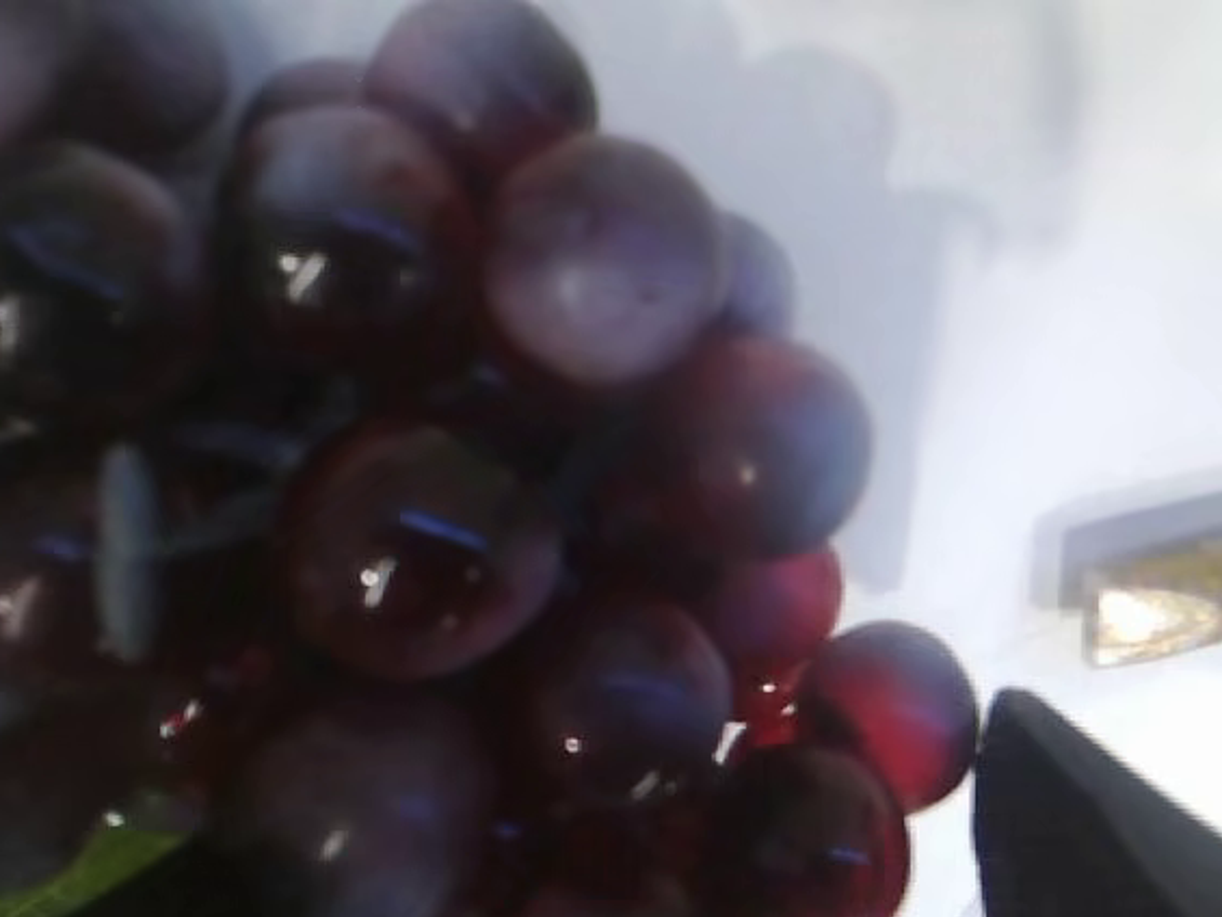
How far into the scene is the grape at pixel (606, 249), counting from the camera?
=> 2.8 inches
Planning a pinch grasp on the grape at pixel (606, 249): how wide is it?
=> 0.7 inches
